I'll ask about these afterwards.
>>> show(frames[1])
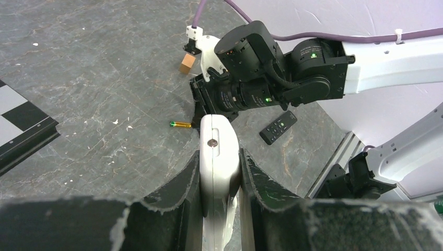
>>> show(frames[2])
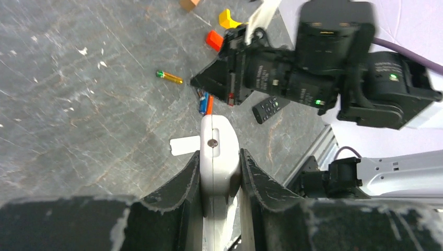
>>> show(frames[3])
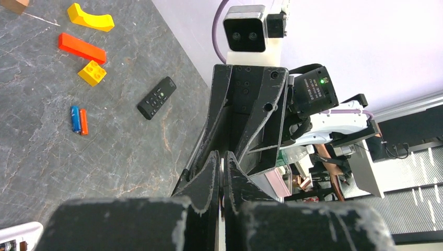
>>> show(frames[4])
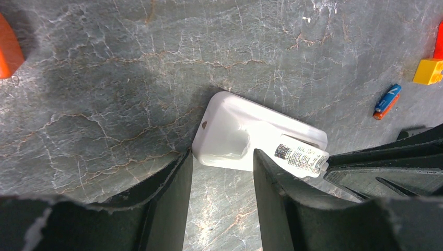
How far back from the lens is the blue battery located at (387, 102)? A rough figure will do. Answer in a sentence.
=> Its depth is about 28 cm.
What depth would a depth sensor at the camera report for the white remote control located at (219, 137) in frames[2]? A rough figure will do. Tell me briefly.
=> About 12 cm.
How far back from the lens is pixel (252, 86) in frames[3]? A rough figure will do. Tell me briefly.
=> Somewhere near 23 cm.
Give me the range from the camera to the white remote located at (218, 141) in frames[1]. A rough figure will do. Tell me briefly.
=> Around 11 cm.
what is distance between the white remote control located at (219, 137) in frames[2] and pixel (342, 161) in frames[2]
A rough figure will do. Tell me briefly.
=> Just about 44 cm.
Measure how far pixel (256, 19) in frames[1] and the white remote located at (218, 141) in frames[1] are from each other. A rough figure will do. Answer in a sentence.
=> My estimate is 83 cm.
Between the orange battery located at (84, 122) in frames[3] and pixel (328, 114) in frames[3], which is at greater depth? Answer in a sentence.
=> That's pixel (328, 114) in frames[3].
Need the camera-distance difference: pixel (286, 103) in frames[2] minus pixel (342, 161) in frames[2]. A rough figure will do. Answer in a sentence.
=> Depth difference is 10 cm.
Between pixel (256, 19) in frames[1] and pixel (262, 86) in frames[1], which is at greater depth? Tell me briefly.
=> Probably pixel (256, 19) in frames[1].
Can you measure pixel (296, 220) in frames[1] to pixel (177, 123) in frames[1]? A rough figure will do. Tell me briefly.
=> Roughly 43 cm in a straight line.
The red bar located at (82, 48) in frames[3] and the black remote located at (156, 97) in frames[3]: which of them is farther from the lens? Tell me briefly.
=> The black remote.
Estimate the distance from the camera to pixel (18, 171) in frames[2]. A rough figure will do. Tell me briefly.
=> Maybe 21 cm.
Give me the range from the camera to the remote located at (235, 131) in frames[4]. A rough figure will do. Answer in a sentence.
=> It's about 14 cm away.
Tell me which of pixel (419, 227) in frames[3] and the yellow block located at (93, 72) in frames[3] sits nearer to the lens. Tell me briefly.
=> the yellow block located at (93, 72) in frames[3]
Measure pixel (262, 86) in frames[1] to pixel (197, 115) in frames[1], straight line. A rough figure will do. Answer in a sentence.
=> I'd say 16 cm.
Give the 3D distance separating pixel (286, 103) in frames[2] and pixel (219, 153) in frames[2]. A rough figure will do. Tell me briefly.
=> approx 49 cm
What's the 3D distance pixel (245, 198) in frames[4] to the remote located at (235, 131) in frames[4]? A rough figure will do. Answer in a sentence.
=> I get 9 cm.
